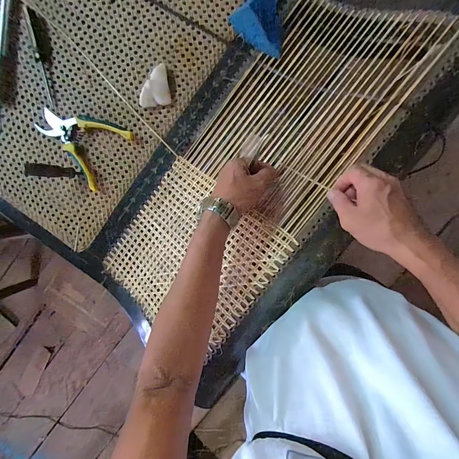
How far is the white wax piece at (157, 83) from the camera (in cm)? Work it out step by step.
Edge pixels: (161, 63), (161, 106)
Real size across the line of sight ≈ 8.5 cm
Apparent size = 106 - 63 = 43 px
Focal length ≈ 250 px
Distance = focal length · real size / apparent size = 250 · 8.5 / 43 = 49.4 cm
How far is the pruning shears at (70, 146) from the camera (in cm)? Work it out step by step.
Edge pixels: (34, 123), (134, 139)
Real size across the line of sight ≈ 20.0 cm
Apparent size = √((134 - 34)² + (139 - 123)²) = 101 px
Distance = focal length · real size / apparent size = 250 · 20.0 / 101 = 49.5 cm
